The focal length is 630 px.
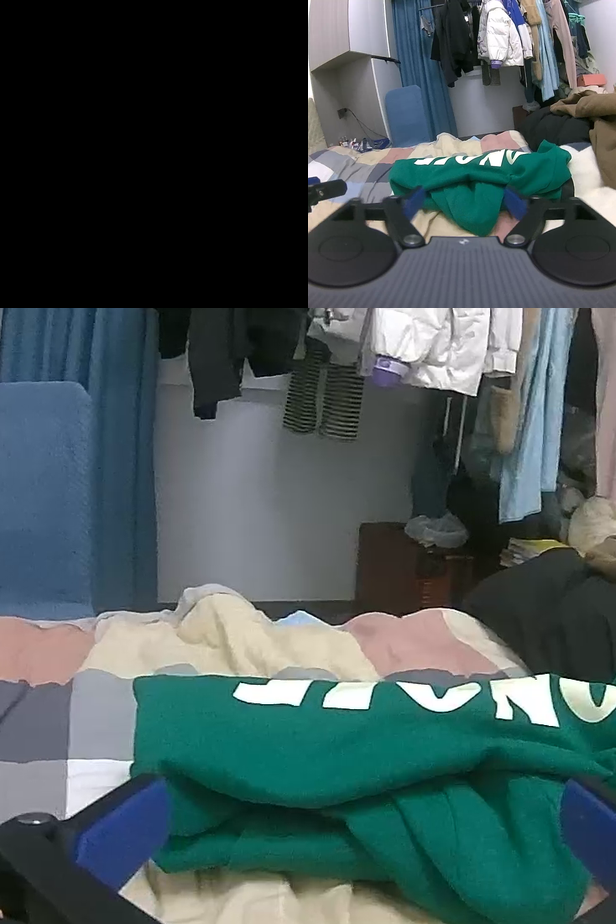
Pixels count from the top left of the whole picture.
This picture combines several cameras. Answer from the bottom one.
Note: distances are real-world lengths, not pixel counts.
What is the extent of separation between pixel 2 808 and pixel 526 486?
1.53m

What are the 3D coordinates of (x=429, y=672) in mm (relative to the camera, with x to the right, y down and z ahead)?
(157, 72, 794)

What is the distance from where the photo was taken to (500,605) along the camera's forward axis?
90.3 centimetres

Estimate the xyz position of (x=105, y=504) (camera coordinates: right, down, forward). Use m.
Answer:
(-0.730, -0.399, 2.131)

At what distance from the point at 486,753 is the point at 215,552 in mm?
2169

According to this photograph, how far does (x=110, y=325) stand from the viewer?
1.95 meters

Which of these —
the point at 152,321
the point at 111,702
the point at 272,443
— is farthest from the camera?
the point at 272,443

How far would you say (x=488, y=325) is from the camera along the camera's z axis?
1304 mm

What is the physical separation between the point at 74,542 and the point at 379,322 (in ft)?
2.88

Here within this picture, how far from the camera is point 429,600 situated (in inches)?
82.71

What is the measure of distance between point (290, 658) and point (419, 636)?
0.669ft

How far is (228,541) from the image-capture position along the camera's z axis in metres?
2.46

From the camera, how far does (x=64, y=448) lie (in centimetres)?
136.9

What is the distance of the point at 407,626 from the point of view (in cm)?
91.7

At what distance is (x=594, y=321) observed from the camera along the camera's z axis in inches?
63.57

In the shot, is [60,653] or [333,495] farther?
[333,495]

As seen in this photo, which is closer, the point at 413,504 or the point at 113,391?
the point at 113,391
